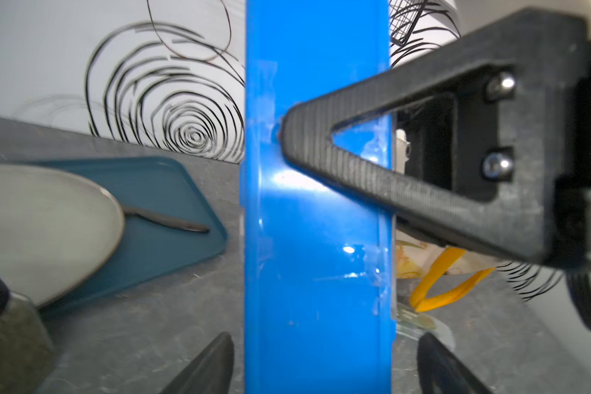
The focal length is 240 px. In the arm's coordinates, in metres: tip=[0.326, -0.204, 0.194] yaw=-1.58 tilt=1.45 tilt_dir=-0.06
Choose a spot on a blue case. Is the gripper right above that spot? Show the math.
Blue case: at (316, 247)
Where the gripper would land: (327, 339)
Gap right in the image ~ -0.020 m
Gap up in the image ~ 0.005 m
Image right, in the arm's axes = (cos(yaw), sin(yaw)) = (cos(-1.58), sin(-1.58)) = (-0.009, -1.000)
Image up, in the arm's axes = (-sin(yaw), cos(yaw)) = (1.000, -0.009)
Move = gap right * image right + gap up * image up = -0.020 * (-0.009, -1.000) + 0.005 * (1.000, -0.009) = (0.005, 0.020) m
Target = tip + move = (0.326, -0.204) + (0.005, 0.020) = (0.331, -0.184) m
Distance to move = sqrt(0.005**2 + 0.020**2) = 0.021 m
Lined up (within 0.02 m)? 0.021 >= 0.02, so no
